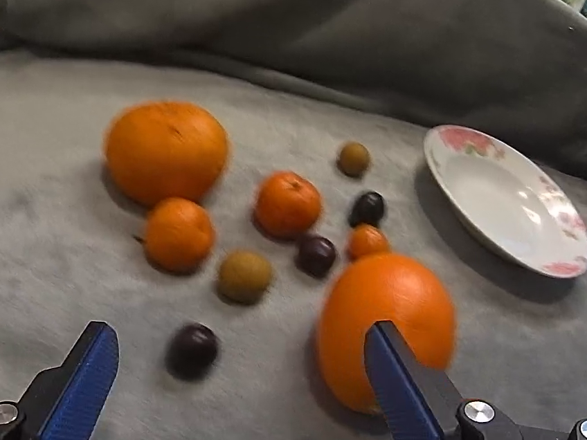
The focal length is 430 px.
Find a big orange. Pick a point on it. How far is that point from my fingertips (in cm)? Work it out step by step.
Where the fingertips would meet: at (241, 326), depth ≈ 13.1 cm
Big orange: at (164, 148), depth ≈ 22.1 cm
Ahead = object depth - fingertip depth = 22.1 - 13.1 = 9.0 cm
Right of the fingertips ≈ -4.1 cm
Down from the fingertips ≈ -7.0 cm
Total distance = √(ahead² + right² + down²) = √(9.0² + (-4.1)² + (-7.0)²) = 12.1 cm
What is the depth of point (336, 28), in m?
0.354
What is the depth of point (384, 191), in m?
0.310
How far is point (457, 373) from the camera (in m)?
0.203
